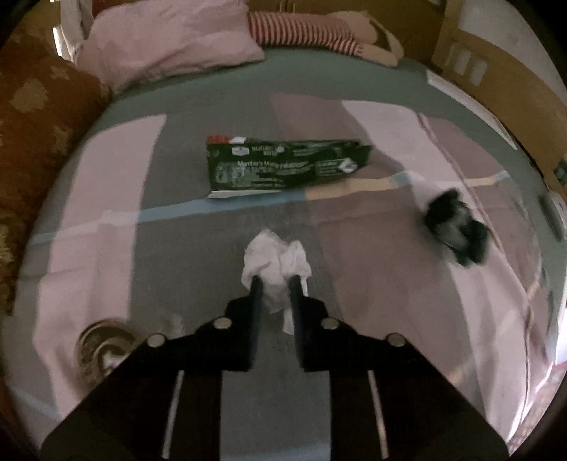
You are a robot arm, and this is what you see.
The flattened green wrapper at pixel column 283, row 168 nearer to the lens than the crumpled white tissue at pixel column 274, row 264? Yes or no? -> no
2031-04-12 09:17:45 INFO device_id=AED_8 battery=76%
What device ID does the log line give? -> The device ID is AED_8.
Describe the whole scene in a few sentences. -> The view looks along a bed with a cover in muted grey, green and pinkish bands, with a pale pillow and a soft striped toy at the far end. A green wrapper, a crumpled white piece that looks like tissue, a dark crumpled lump and a brownish ring-shaped item lie on the cover. The dark fingers of a gripper come in from the bottom edge.
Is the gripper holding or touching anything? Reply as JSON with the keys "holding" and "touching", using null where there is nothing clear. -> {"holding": null, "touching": null}
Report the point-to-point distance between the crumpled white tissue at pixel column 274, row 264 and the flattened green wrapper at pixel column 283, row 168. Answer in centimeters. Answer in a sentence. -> From the crumpled white tissue at pixel column 274, row 264 to the flattened green wrapper at pixel column 283, row 168 it is 8.5 centimeters.
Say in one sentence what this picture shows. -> A dark two-fingered gripper reaches over a bed with a few small items scattered on its striped cover.
